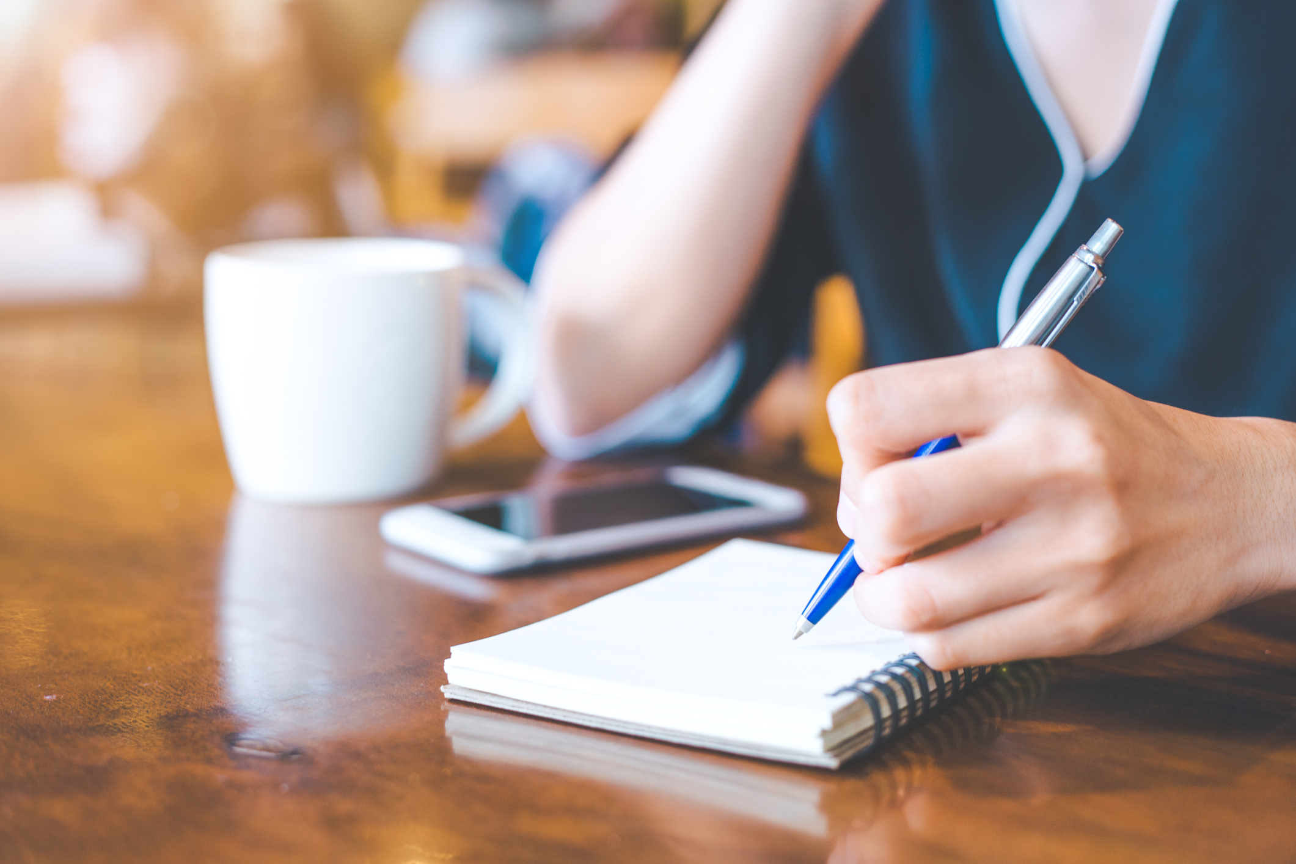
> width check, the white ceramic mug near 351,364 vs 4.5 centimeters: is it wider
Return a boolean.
true
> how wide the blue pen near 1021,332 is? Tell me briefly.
In reality, the blue pen near 1021,332 is 1.2 centimeters wide.
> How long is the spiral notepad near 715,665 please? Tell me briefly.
A ruler laid along the spiral notepad near 715,665 would read about 12.5 centimeters.
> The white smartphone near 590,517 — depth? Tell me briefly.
The distance between the lens and the white smartphone near 590,517 is 53.3 centimeters.
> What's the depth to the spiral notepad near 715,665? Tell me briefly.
From where the picture was taken, the spiral notepad near 715,665 is about 37.2 centimeters away.
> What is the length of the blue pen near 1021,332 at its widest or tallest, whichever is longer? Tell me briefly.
The maximum extent of the blue pen near 1021,332 is roughly 12.9 centimeters.
